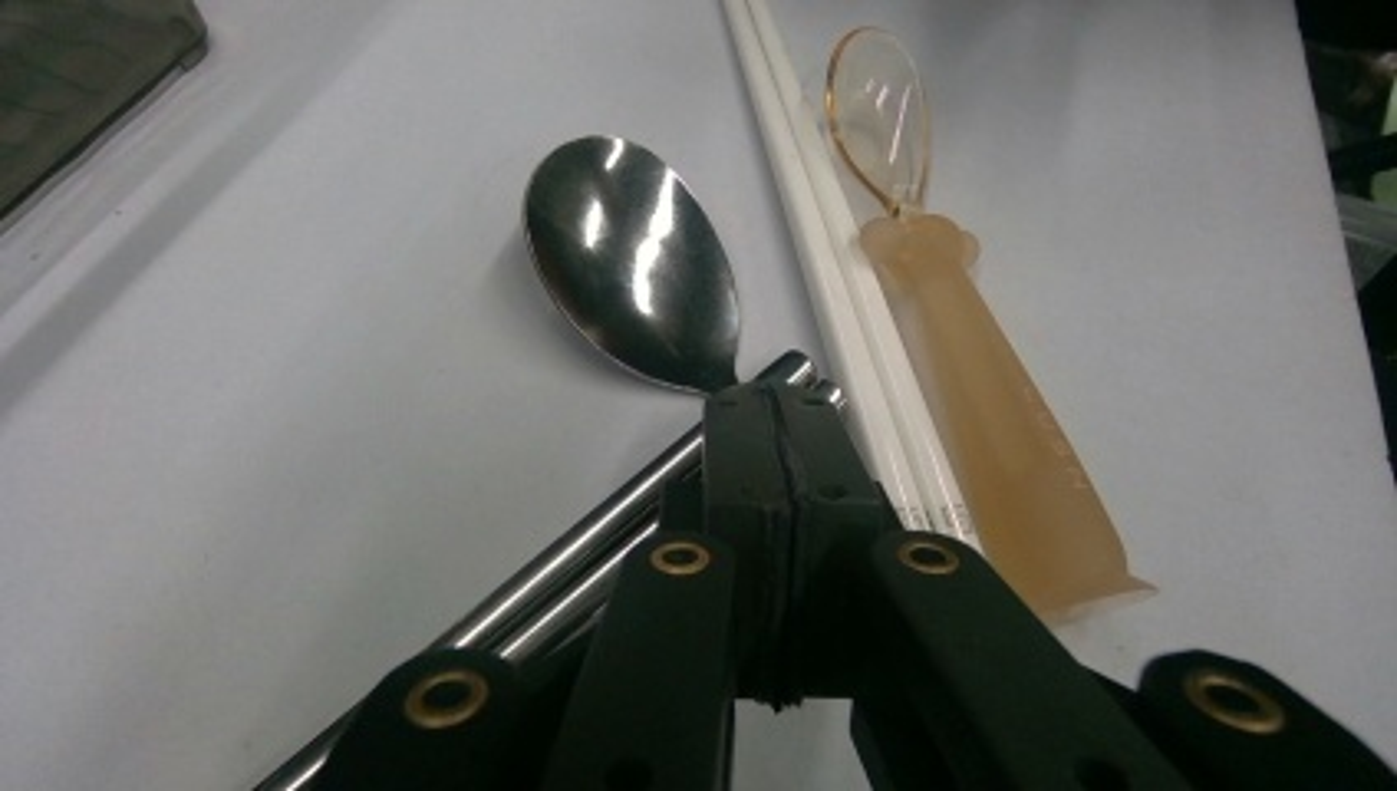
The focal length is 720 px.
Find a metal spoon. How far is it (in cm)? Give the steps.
Pixel: (637, 262)
Opposite edges: (570, 142), (696, 392)
Apparent size = sqrt((696 - 570)^2 + (392 - 142)^2) = 280 px
Physical size ≈ 5.2 cm
Depth = focal length * physical size / apparent size = 720 * 5.2 / 280 = 13.4 cm
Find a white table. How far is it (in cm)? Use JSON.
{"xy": [248, 430], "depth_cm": 12.1}
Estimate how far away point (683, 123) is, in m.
0.166
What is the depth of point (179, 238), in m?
0.139
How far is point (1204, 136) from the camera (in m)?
0.178
